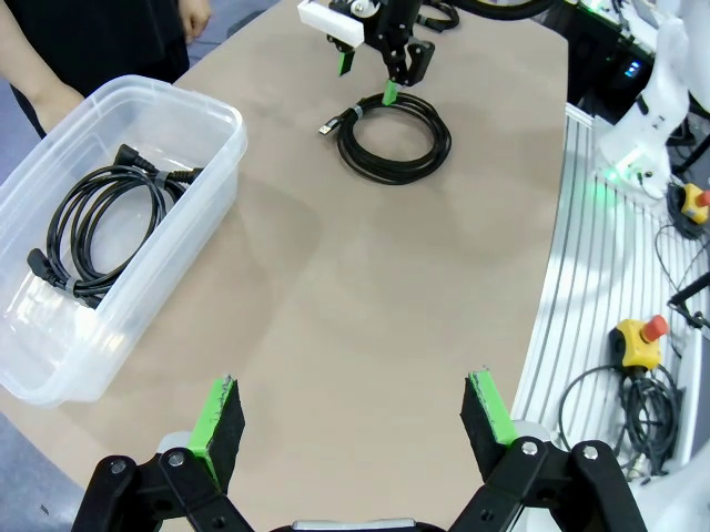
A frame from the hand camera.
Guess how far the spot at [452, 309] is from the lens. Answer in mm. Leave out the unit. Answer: 427
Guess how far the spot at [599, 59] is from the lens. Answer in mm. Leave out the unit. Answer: 1445
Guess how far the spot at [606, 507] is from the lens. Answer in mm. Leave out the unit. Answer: 68
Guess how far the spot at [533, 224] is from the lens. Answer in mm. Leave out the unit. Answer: 498
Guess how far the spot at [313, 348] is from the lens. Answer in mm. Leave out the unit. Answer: 389
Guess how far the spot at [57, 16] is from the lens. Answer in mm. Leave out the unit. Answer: 396
